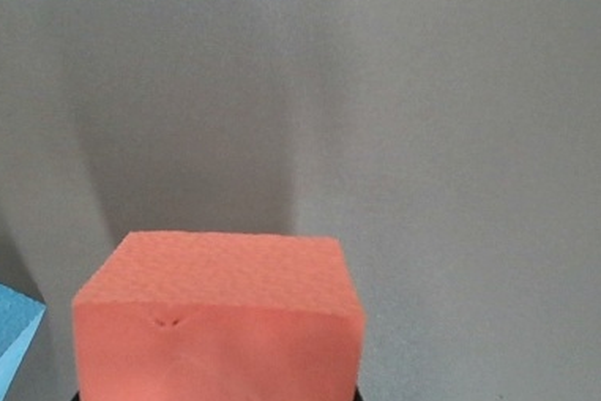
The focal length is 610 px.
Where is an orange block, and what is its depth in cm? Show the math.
Location: (218, 340)
Edge pixels: (81, 394), (352, 394)
Size in pixels = 352 - 81 = 271 px
Actual size ≈ 5.5 cm
Depth = focal length × actual size / size in pixels = 610 × 5.5 / 271 = 12.4 cm
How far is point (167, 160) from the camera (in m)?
0.224
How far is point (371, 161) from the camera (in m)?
0.225
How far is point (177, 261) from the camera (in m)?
0.145
